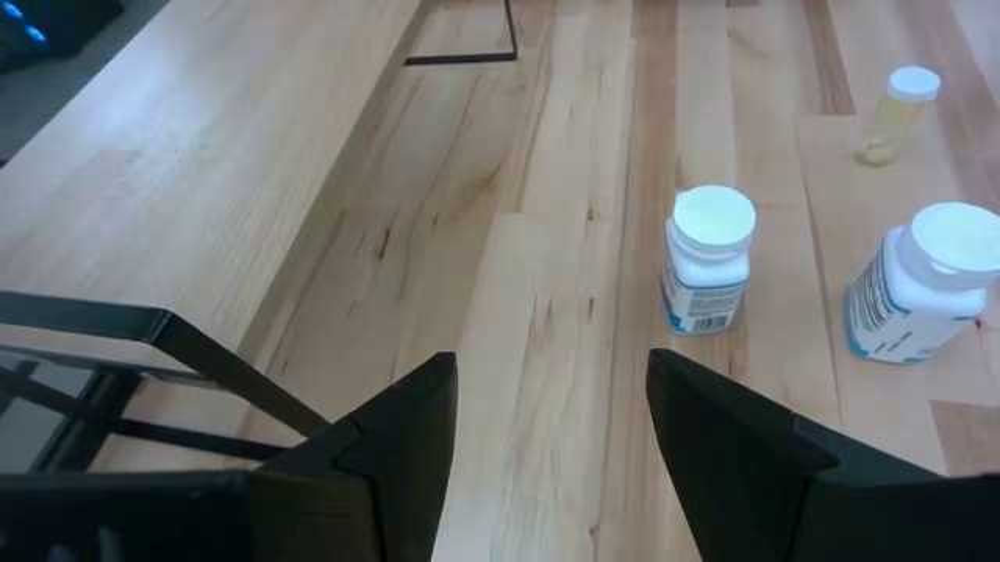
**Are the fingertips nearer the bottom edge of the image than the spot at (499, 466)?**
No.

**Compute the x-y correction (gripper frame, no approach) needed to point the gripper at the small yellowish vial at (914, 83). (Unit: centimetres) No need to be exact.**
You'd move 24 centimetres right and 7 centimetres up.

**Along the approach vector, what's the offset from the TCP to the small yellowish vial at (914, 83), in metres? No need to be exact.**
Approx. 0.23 metres.

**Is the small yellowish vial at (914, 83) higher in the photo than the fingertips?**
Yes.

